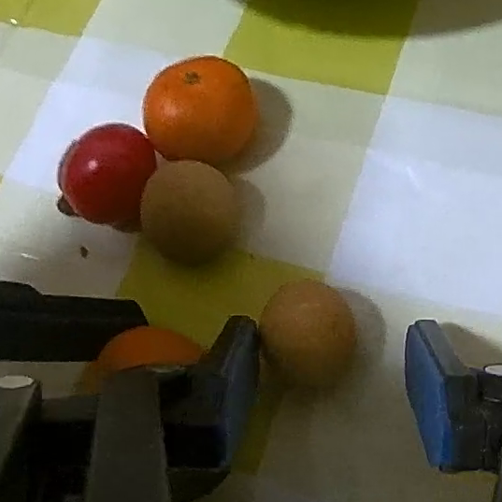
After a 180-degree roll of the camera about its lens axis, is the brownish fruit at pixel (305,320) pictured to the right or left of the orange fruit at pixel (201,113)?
Left

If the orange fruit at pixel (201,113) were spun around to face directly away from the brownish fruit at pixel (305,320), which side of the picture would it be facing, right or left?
Left

